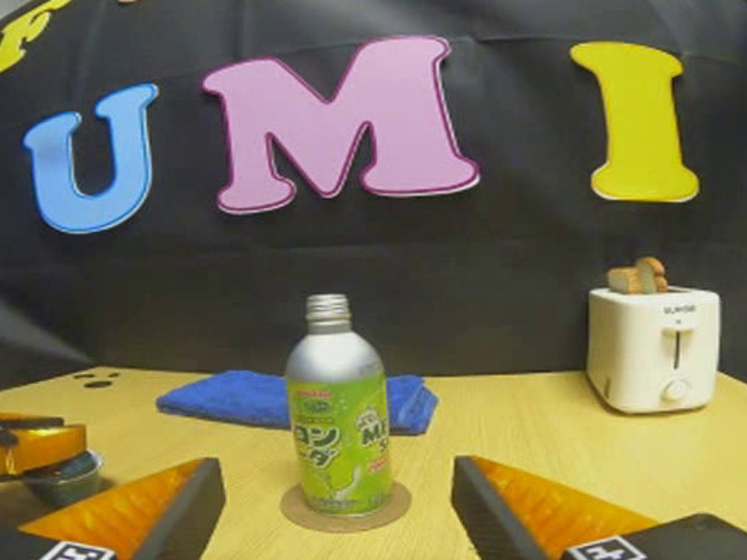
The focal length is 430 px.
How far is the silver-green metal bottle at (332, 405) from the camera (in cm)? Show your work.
True size ≈ 6.4 cm
Edges: (289, 410), (388, 400)
Apparent size = √((388 - 289)² + (410 - 400)²) = 100 px
Distance from the camera = focal length · true size / apparent size = 430 · 6.4 / 100 = 27.5 cm
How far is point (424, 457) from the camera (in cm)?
36.6
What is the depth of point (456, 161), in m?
0.502
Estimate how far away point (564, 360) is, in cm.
56.2
